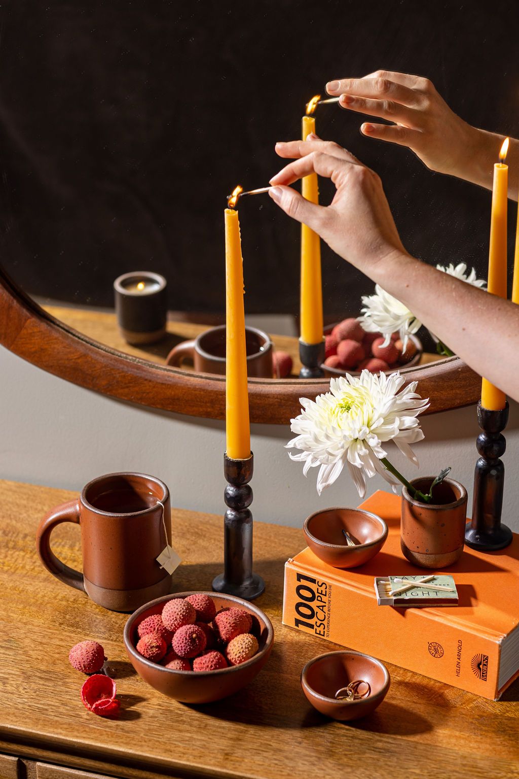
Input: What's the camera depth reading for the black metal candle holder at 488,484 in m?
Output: 1.22
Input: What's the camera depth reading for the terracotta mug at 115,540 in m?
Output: 1.20
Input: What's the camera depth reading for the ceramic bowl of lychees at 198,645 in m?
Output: 1.11
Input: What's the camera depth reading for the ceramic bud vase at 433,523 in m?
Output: 1.16
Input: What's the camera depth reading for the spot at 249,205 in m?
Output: 1.28
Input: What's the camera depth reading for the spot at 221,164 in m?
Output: 1.28
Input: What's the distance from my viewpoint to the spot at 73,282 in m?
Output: 1.37
